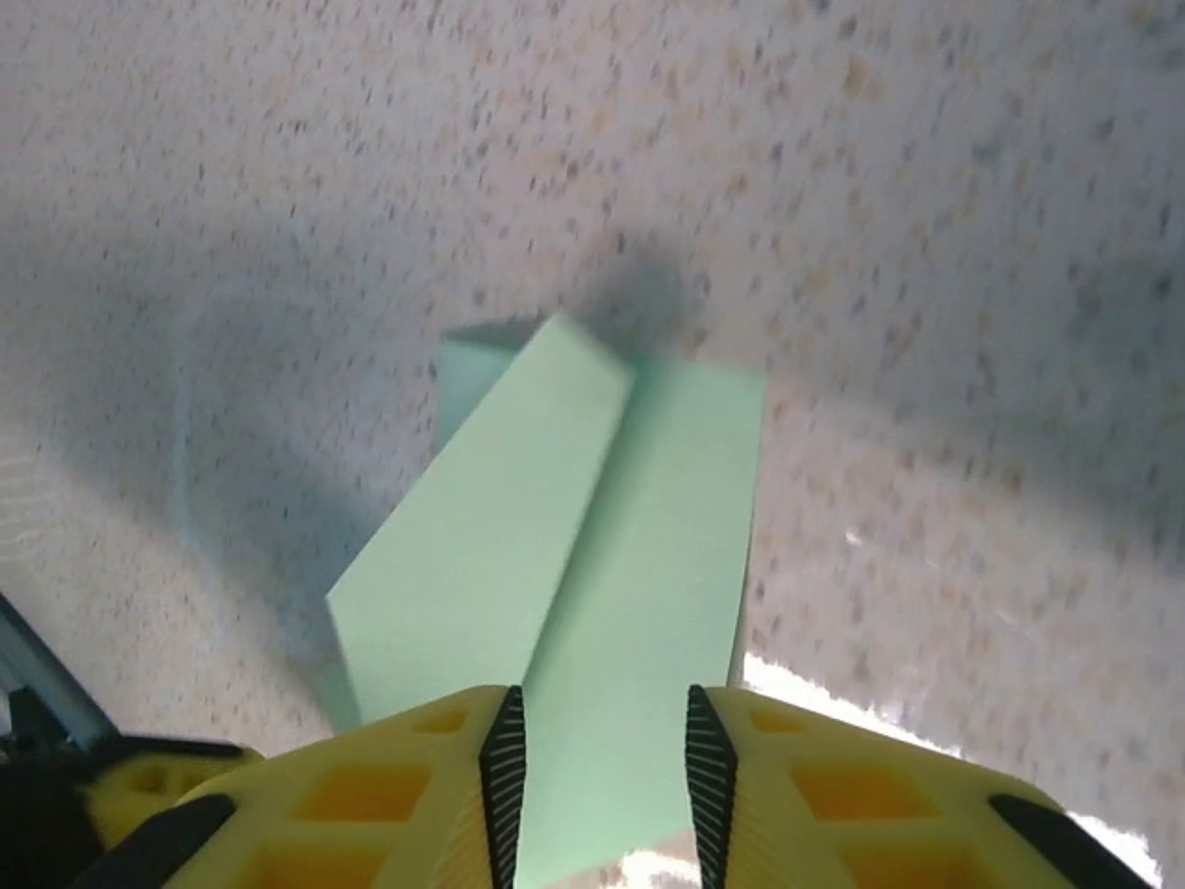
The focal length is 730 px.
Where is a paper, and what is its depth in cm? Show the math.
Position in the image: (437, 610)
Opposite edges: (419, 483), (554, 590)
Size in the image = sqrt((554 - 419)^2 + (590 - 483)^2) = 172 px
Actual size: about 4.2 cm
Distance from the camera = focal length * actual size / size in the image = 730 * 4.2 / 172 = 17.8 cm
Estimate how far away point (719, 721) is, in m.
0.08
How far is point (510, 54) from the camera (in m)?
0.17
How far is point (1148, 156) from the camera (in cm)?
10.1
